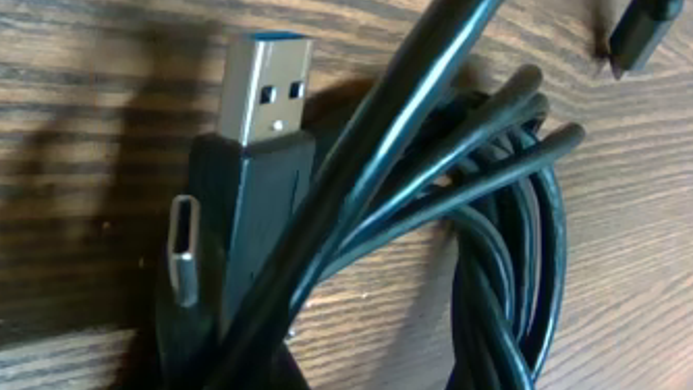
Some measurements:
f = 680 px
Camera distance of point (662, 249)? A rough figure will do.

Measured from the camera, point (662, 249) is 30 centimetres away.

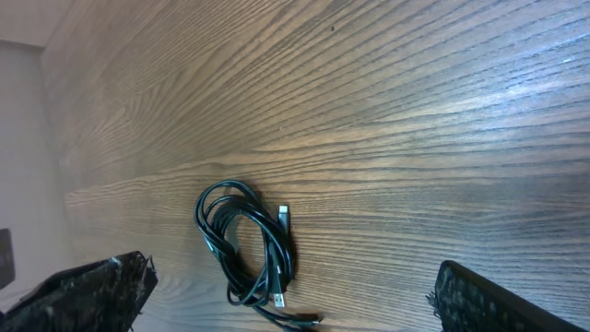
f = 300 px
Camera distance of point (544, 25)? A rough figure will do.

Measured from the camera, point (544, 25) is 16 centimetres away.

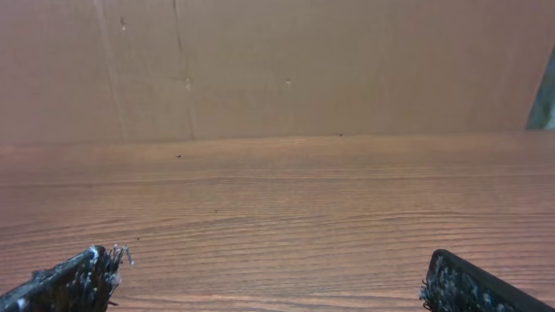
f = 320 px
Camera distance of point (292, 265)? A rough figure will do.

Measured from the camera, point (292, 265) is 33 centimetres away.

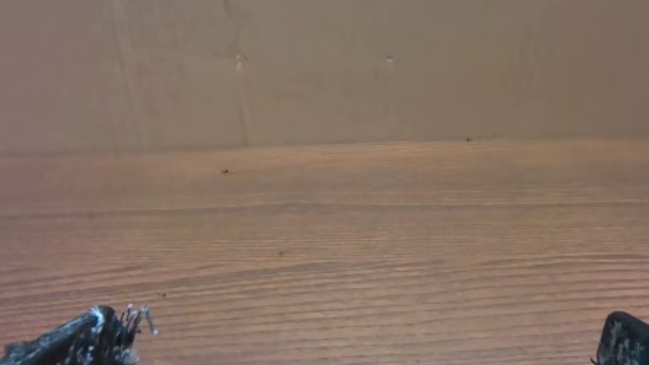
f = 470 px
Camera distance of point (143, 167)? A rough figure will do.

Measured from the camera, point (143, 167) is 62 centimetres away.

